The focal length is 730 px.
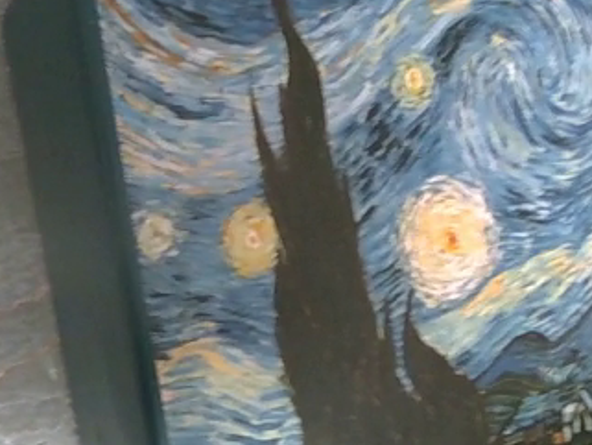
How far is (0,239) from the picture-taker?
16.4cm

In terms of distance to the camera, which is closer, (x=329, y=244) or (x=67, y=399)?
(x=329, y=244)

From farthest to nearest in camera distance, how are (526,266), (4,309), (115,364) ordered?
(4,309), (526,266), (115,364)

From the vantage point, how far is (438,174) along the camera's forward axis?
13.1cm

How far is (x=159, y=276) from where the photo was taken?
0.105 meters

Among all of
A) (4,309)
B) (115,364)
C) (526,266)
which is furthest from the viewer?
(4,309)

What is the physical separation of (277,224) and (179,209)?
0.017 m

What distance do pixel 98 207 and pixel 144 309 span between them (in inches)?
0.64

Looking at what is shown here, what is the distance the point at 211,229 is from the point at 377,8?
0.047 meters

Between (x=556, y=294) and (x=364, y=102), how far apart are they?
0.060 m

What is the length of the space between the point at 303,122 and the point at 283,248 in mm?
20

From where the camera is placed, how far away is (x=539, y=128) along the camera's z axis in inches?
5.65

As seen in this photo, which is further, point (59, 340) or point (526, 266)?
point (59, 340)

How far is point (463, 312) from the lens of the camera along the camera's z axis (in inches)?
5.33

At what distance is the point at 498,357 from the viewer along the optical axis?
0.140 m

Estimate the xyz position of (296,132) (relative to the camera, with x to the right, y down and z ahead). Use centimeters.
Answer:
(0.0, -1.4, 11.6)

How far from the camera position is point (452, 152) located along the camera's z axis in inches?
5.22

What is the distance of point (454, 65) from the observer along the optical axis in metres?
0.132

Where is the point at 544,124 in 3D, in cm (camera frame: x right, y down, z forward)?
(4.8, -1.9, 14.4)

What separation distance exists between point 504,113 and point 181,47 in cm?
6.5

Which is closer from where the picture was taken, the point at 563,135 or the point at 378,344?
the point at 378,344

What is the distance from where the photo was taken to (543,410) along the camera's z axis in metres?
0.148

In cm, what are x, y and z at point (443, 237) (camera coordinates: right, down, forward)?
(2.6, 0.3, 13.2)
